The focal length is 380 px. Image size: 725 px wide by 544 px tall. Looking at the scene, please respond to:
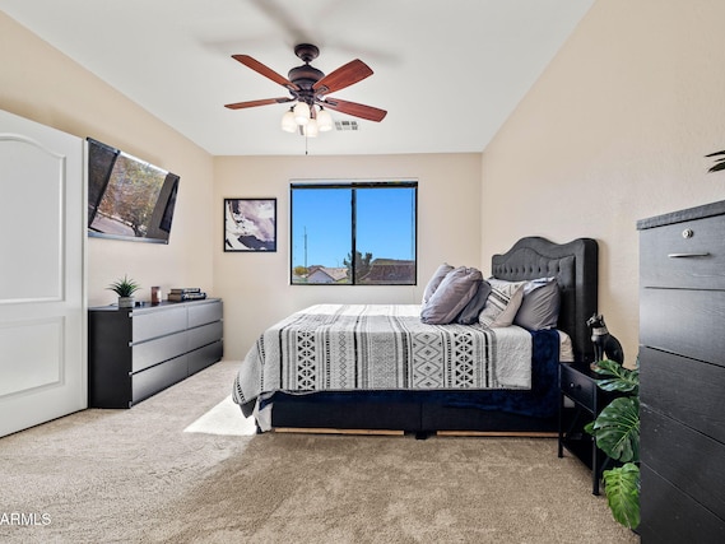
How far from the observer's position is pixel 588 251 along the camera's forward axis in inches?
89.4

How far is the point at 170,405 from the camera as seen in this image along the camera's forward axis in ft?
10.1

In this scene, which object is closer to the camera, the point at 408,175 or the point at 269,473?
the point at 269,473

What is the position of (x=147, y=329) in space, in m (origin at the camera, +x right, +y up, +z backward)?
(-1.81, -0.48, -3.23)

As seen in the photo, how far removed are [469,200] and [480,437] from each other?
3.34 meters

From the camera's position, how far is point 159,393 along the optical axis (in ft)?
11.1

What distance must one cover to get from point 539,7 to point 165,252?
4.00 metres

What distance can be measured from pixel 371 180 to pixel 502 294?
2.93 metres

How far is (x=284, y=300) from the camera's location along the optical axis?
5.19 meters

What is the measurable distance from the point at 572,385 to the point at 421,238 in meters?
3.29

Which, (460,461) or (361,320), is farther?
(361,320)

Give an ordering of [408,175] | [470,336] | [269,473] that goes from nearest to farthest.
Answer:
1. [269,473]
2. [470,336]
3. [408,175]

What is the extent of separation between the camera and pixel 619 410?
1.47 meters

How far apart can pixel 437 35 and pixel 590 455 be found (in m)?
2.73

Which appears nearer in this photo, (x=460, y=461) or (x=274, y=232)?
(x=460, y=461)

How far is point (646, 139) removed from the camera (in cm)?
181

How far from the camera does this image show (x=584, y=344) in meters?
2.31

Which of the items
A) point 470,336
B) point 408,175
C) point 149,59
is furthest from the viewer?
point 408,175

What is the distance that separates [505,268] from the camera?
3.85 metres

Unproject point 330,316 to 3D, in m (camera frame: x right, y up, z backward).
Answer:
(-0.26, -0.37, -3.18)

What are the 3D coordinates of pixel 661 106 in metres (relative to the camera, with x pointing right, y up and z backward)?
(1.36, 0.75, -1.70)

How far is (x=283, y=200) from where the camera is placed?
517cm

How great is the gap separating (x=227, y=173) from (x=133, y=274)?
2101 millimetres
